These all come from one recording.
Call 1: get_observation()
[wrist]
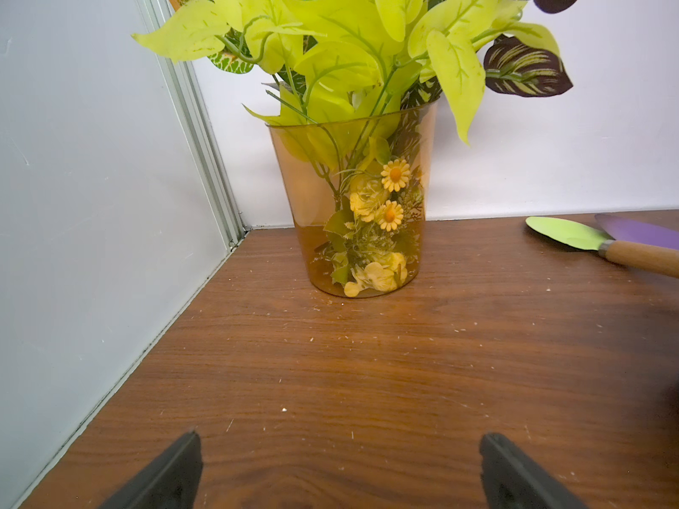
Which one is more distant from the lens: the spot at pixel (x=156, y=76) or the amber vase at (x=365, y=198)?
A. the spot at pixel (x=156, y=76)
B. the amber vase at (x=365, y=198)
A. the spot at pixel (x=156, y=76)
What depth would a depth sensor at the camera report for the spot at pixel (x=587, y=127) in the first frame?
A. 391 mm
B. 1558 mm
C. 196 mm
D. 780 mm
A. 391 mm
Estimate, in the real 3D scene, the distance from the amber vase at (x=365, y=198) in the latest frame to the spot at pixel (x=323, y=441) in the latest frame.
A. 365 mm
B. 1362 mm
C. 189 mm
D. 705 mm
C. 189 mm
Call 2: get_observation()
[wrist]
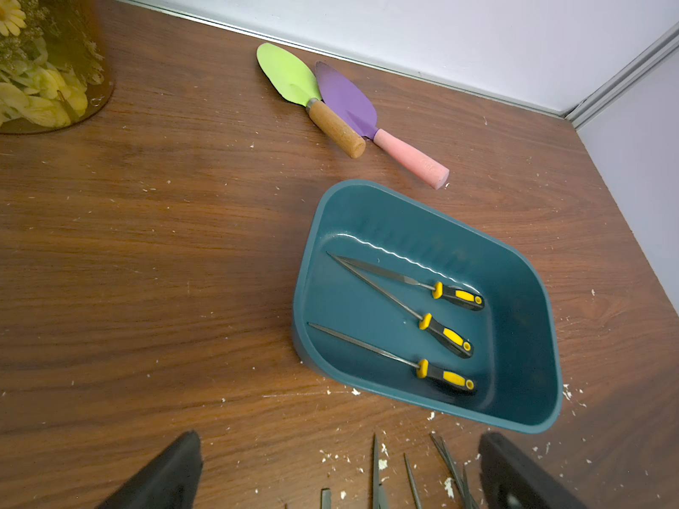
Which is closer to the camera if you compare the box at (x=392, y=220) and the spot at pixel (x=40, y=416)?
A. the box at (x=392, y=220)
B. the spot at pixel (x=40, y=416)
B. the spot at pixel (x=40, y=416)
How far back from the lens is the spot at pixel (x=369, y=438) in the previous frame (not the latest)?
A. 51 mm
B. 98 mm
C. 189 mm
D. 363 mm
C. 189 mm
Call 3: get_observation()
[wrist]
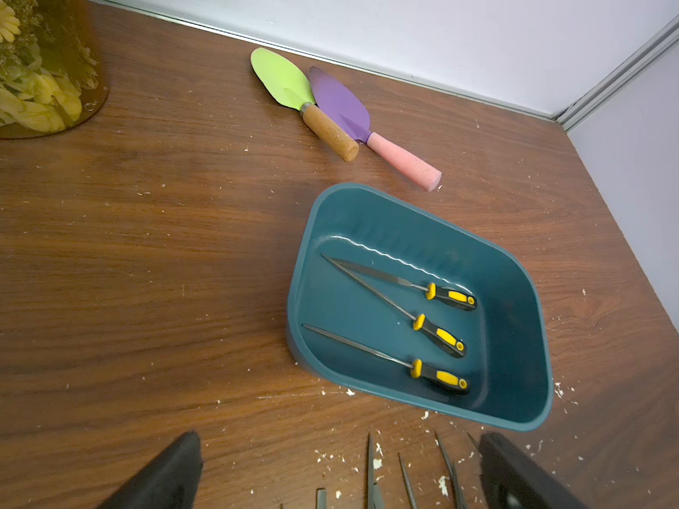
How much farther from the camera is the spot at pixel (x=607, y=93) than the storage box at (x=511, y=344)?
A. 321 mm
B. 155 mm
A. 321 mm
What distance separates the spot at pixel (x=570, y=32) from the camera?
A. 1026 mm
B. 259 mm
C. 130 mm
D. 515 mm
D. 515 mm
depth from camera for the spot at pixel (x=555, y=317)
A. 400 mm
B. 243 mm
A. 400 mm
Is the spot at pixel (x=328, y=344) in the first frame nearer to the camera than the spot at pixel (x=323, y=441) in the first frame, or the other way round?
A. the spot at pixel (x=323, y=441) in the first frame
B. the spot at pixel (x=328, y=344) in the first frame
A. the spot at pixel (x=323, y=441) in the first frame
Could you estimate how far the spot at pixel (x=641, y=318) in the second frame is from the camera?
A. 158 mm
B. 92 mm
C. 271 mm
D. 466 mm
D. 466 mm
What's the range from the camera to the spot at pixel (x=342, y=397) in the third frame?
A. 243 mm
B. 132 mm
A. 243 mm
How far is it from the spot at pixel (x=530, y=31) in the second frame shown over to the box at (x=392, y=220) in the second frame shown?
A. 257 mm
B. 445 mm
B. 445 mm
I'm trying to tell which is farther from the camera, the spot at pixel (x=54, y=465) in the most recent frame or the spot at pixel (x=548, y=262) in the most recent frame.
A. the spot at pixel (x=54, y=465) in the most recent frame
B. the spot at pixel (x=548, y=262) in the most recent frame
B. the spot at pixel (x=548, y=262) in the most recent frame
